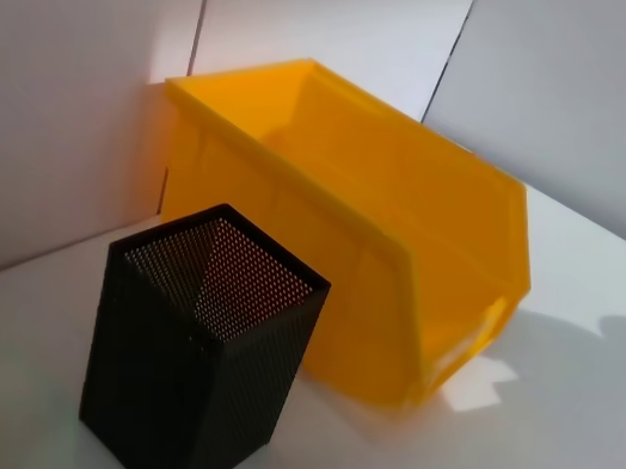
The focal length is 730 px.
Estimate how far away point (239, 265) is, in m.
0.36
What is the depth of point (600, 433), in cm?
46.5
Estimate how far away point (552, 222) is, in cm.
68.8
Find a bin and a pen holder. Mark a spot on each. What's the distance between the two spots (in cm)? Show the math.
Bin: pixel (375, 246), depth ≈ 36.5 cm
Pen holder: pixel (202, 360), depth ≈ 29.2 cm
Difference in the image plane ≈ 8.8 cm
Depth difference = 36.5 - 29.2 = 7.3 cm
Distance = √(difference in the image plane² + depth difference²) = √(8.8² + 7.3²) = 11.4 cm
